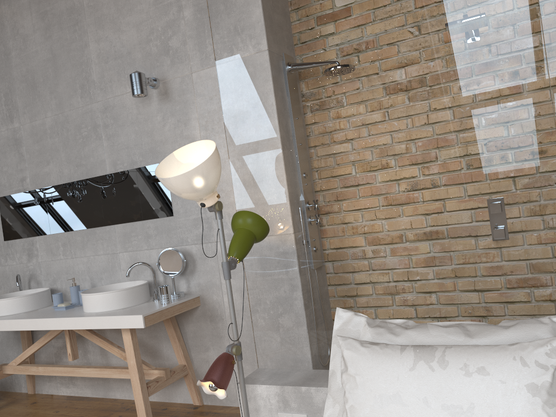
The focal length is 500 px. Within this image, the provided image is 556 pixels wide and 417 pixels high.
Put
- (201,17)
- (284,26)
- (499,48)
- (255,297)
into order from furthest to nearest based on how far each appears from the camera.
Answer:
(201,17) > (255,297) > (284,26) > (499,48)

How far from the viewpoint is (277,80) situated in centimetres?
231

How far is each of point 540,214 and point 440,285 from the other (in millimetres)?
470

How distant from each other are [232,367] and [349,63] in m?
1.37

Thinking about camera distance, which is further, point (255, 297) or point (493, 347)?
point (255, 297)

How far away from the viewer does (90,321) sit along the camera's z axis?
304 centimetres

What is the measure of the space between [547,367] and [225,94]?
1770 millimetres

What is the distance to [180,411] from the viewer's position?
3332 millimetres

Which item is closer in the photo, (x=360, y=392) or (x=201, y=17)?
(x=360, y=392)

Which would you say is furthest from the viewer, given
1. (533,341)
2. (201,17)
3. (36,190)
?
(36,190)

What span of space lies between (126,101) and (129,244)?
3.37 feet

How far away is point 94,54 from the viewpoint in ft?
12.0

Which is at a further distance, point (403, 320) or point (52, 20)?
point (52, 20)

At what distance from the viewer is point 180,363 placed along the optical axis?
3402mm

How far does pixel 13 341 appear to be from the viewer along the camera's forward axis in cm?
427

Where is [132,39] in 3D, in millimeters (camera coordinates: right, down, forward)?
(-1023, -1189, 3483)

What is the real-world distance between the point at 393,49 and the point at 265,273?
1.17m

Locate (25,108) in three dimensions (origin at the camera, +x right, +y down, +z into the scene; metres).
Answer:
(-2.05, -0.81, 4.02)

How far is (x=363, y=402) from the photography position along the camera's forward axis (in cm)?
159

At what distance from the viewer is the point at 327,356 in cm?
228

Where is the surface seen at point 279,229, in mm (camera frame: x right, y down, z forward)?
(9, 98, 2350)

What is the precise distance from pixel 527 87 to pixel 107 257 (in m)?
3.01

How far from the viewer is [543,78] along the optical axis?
1.83 m
